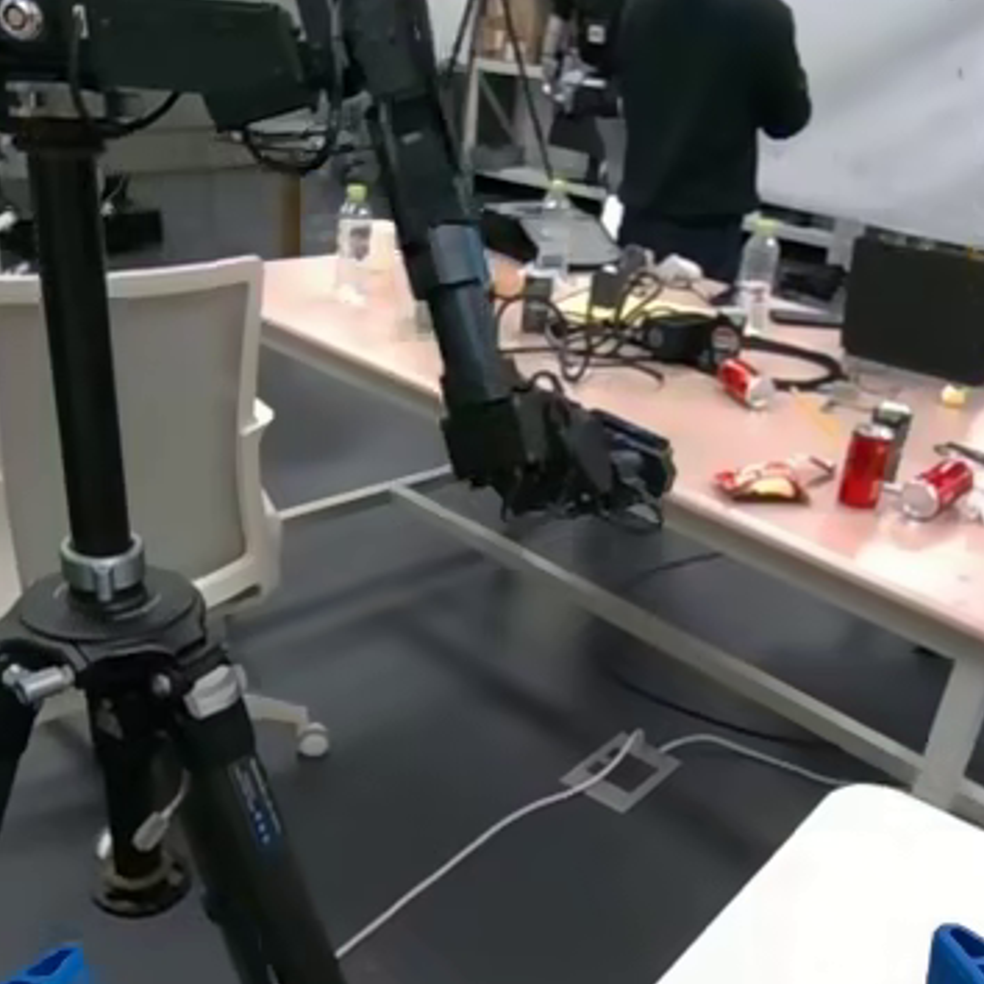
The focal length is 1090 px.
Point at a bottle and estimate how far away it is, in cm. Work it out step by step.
Pixel: (757, 279)
Edges: (748, 332), (766, 222)
Size in the image = √((766 − 748)² + (332 − 222)²) = 111 px
Actual size ≈ 21.9 cm
Distance = focal length × actual size ÷ size in the image = 1090 × 21.9 ÷ 111 = 215.1 cm
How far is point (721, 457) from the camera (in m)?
1.534
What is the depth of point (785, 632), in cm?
262.0
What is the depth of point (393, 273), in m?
2.297
